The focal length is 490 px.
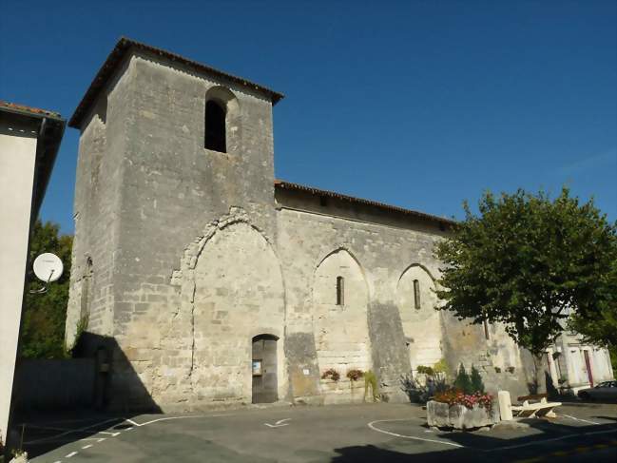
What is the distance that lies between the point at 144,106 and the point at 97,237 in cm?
441

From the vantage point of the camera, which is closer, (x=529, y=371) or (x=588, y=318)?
(x=588, y=318)

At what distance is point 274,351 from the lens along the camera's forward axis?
16.4 meters

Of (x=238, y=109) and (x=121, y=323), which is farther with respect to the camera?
(x=238, y=109)

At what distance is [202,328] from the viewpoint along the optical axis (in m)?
14.9

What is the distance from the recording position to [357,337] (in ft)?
61.7

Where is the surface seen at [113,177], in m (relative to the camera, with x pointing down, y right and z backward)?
(-1.67, -6.02, -15.29)

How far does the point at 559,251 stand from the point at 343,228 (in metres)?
8.15

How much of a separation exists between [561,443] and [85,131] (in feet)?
62.1

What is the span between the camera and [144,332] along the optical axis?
13.7 meters

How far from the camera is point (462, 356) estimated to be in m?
22.1

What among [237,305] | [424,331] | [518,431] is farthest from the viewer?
[424,331]

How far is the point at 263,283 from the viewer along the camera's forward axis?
1666 cm

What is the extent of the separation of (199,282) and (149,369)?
292cm

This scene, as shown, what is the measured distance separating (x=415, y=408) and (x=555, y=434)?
6192 mm

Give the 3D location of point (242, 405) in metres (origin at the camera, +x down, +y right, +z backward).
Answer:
(5.31, -2.00, -15.09)

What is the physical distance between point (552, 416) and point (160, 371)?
10597 mm

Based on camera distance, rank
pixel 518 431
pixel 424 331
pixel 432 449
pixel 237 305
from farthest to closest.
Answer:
pixel 424 331 → pixel 237 305 → pixel 518 431 → pixel 432 449

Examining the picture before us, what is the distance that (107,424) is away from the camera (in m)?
11.1

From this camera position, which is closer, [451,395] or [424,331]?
[451,395]

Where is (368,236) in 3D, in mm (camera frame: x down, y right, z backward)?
(194, 2440, -20154)

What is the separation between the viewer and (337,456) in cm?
796

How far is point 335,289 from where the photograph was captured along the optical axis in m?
18.7
